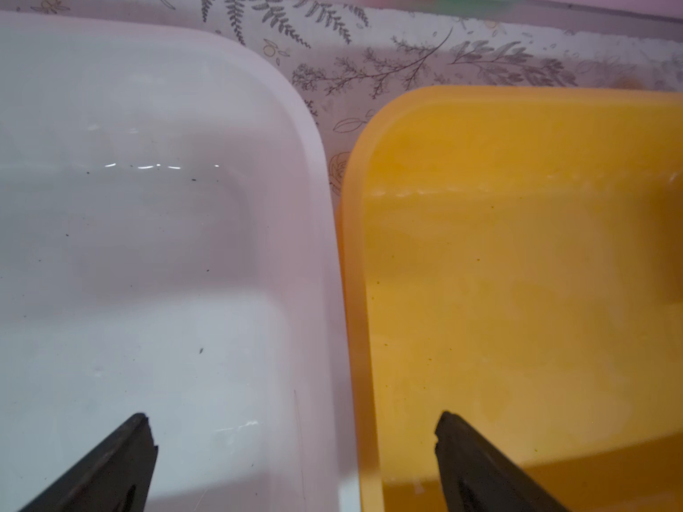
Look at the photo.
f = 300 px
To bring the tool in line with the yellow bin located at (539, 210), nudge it right.
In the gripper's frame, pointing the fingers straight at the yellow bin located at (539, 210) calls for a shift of 0.16 m right and 0.02 m up.
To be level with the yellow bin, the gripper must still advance 0.13 m.
